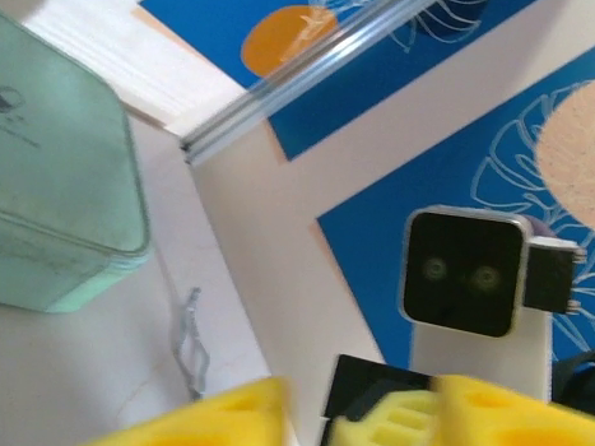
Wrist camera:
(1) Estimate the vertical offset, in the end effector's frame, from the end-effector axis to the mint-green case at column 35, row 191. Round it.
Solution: 3 in down
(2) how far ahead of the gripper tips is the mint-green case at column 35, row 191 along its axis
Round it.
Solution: 10 in
